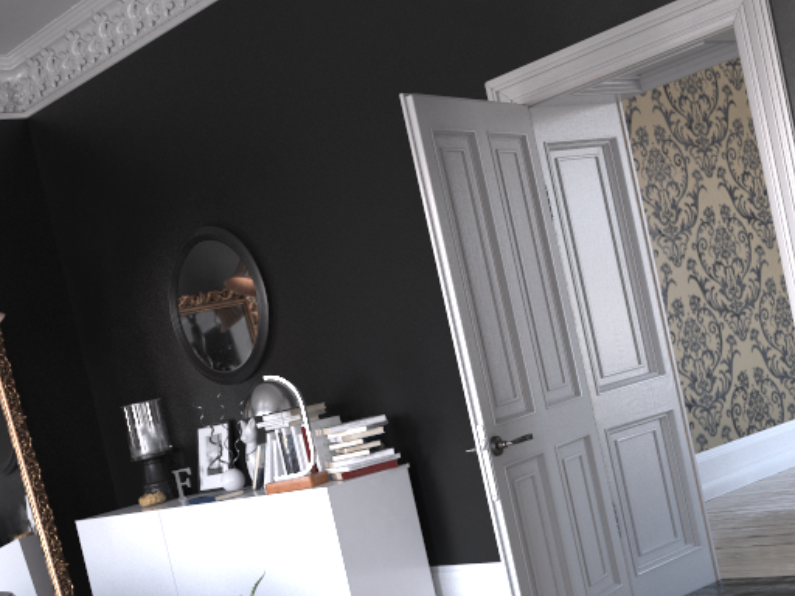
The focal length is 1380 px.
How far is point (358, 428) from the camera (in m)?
6.992
